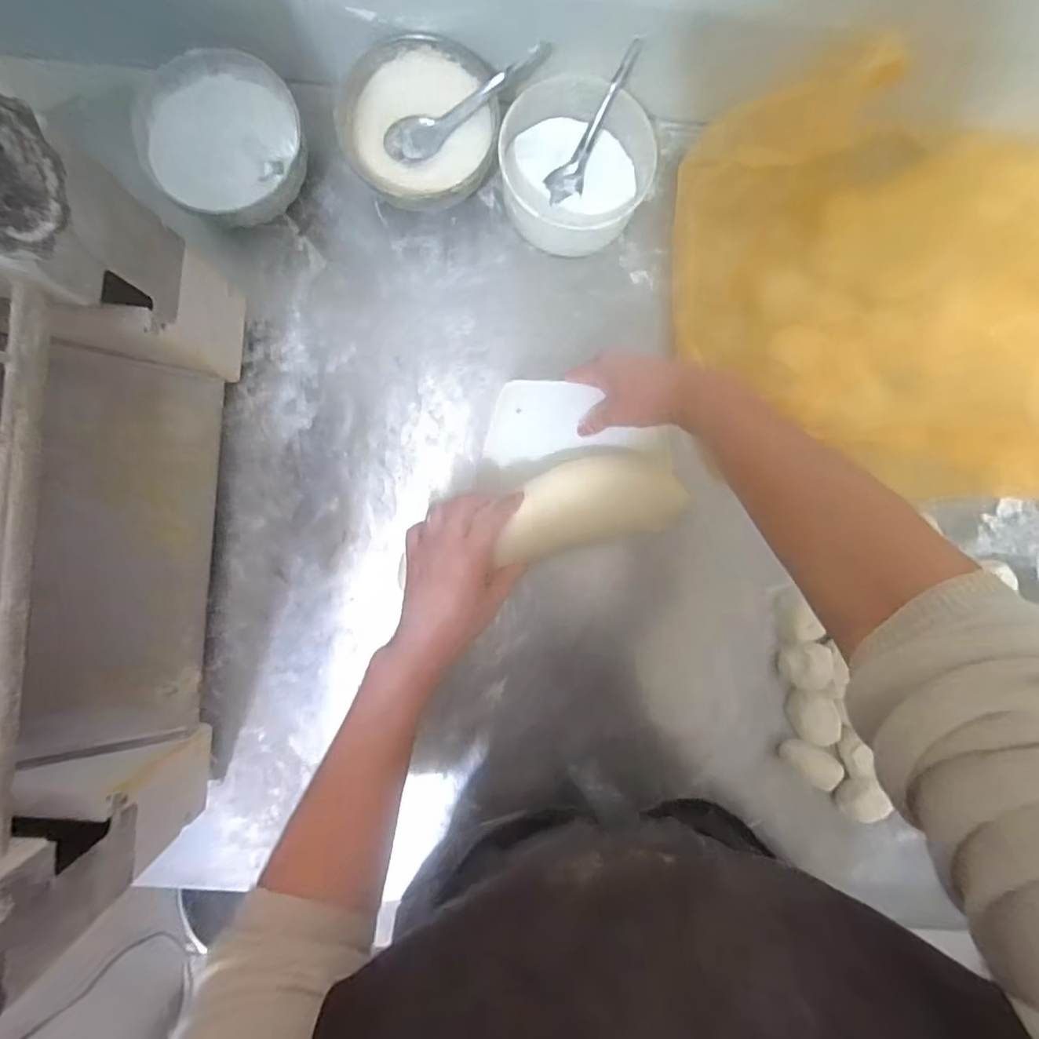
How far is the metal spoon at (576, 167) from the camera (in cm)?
50.4
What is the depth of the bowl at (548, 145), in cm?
51.2
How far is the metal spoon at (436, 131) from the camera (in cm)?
48.0
